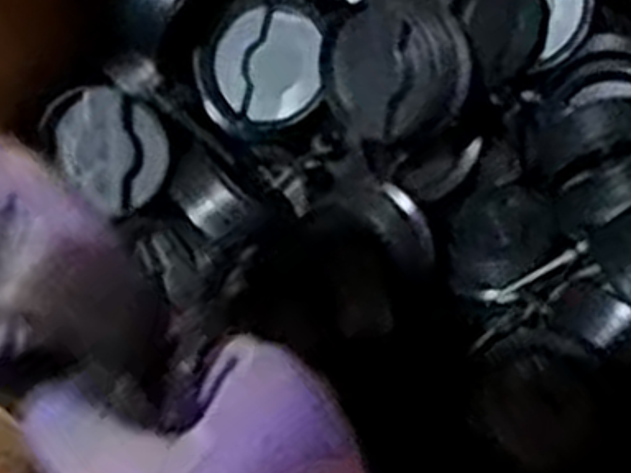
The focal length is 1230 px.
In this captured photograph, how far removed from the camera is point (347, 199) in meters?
0.662

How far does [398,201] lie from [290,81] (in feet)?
0.314

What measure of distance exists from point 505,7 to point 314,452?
0.365m

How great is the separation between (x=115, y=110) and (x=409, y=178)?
165 mm

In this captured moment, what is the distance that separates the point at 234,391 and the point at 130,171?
0.340 metres

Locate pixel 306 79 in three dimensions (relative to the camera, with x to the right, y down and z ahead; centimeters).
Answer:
(-0.4, -8.8, 70.9)

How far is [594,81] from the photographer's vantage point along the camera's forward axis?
0.681m

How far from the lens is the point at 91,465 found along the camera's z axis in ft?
1.128

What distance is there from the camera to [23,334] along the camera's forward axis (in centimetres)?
32.2

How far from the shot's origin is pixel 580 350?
0.625 metres

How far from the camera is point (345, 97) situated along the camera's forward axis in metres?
0.629

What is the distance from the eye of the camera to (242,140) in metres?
0.708

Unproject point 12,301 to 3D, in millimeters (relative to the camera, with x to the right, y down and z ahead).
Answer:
(-76, 17, 317)

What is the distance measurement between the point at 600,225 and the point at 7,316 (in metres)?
0.408

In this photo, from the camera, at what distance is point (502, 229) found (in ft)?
2.307

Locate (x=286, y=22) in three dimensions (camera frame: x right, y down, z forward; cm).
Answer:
(-1.5, -12.1, 71.2)

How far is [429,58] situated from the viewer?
1.997 feet
